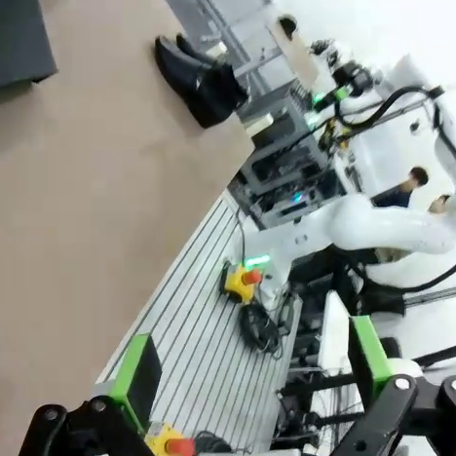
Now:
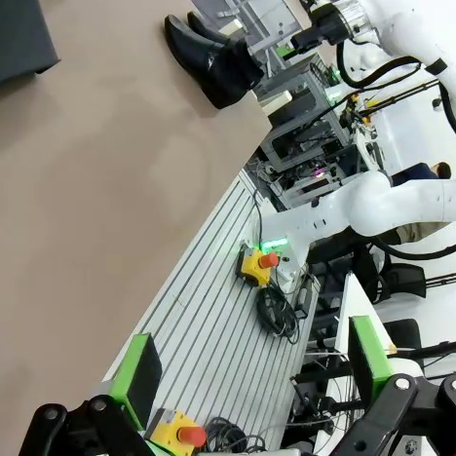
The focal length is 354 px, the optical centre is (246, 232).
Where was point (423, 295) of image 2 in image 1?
[403, 314]
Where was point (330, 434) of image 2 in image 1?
[317, 447]
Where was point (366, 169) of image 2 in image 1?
[345, 192]
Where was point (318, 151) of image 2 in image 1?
[296, 175]
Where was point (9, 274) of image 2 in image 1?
[4, 275]
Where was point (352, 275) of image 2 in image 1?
[333, 292]
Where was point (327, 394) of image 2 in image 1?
[312, 409]
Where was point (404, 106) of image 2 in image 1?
[383, 131]
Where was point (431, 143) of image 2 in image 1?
[409, 166]
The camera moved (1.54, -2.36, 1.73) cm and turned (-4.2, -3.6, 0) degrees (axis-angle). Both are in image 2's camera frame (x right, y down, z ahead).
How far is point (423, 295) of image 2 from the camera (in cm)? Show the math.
Match in image 1: (403, 314)
Lens distortion: too large to triangulate
Depth by eye ≈ 270.7 cm
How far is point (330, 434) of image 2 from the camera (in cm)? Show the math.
Match in image 1: (317, 447)
Lens distortion: too large to triangulate
Depth by eye ≈ 87.6 cm
